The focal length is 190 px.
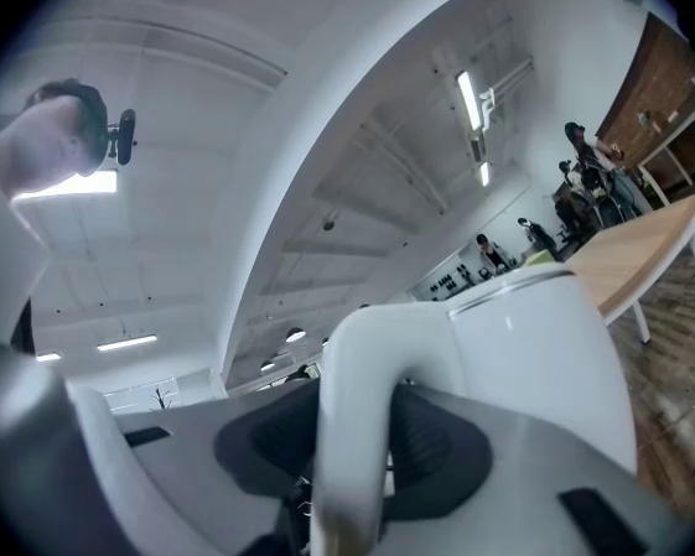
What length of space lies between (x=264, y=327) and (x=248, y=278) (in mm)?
5012

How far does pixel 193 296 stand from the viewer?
3557 millimetres

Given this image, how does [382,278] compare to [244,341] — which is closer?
[244,341]

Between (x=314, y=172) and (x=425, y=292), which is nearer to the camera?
(x=314, y=172)

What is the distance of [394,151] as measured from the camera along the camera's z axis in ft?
9.542

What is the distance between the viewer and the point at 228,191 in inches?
94.51

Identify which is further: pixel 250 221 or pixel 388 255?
pixel 388 255

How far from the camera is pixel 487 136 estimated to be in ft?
10.300

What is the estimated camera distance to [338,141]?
111.4cm

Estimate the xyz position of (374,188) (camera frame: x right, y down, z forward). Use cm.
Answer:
(59.2, -200.2, 392.9)

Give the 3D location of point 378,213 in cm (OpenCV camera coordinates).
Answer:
(81.3, -172.6, 479.3)

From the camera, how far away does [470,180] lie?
16.501 feet

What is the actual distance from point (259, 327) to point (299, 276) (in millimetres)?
2372

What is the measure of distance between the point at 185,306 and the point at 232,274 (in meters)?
2.582

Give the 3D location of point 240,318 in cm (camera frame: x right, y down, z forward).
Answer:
(-151.1, 56.3, 241.2)

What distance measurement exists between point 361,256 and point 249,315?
4.443 meters

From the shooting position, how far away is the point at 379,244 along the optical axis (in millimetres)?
6406

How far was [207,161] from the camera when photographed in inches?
74.63

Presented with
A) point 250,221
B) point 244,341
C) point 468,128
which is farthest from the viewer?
point 244,341

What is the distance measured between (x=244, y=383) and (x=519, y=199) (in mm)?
11635

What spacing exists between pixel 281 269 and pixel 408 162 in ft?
12.610

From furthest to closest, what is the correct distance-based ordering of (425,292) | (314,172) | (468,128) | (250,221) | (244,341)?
1. (425,292)
2. (244,341)
3. (468,128)
4. (250,221)
5. (314,172)

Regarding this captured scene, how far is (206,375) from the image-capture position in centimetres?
383.5
